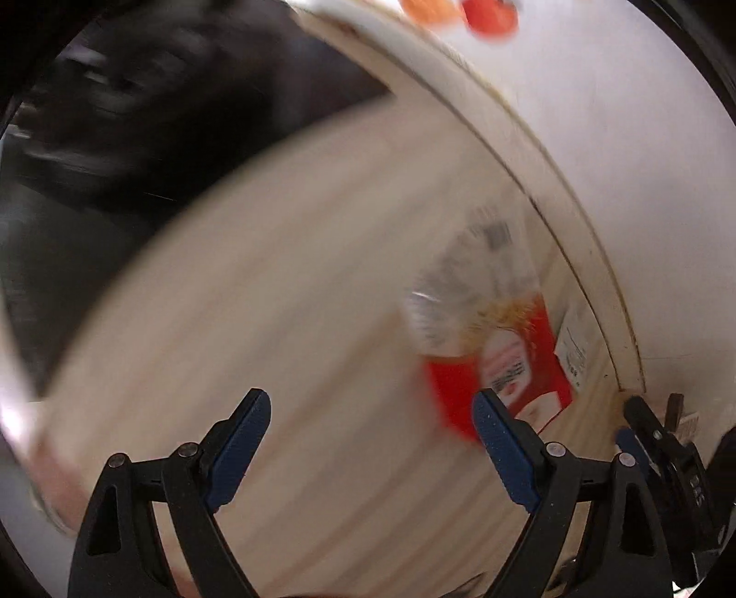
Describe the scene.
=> A gripper with dark blue pads is over a pale, striped wood-look surface where a partly clear, red-printed bag lies near a whitish wall. A large dark, glossy area fills the upper left, and red and orange shapes show at the top. Much of the picture is blurry, with curved distortion from the lens.
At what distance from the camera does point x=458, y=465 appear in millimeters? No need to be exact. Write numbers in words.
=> Two hundred forty-four millimetres.
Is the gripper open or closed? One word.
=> Open
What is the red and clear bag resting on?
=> It is resting on a light wood-grain surface.
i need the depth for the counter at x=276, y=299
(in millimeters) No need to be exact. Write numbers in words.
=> Two hundred seventeen millimetres.
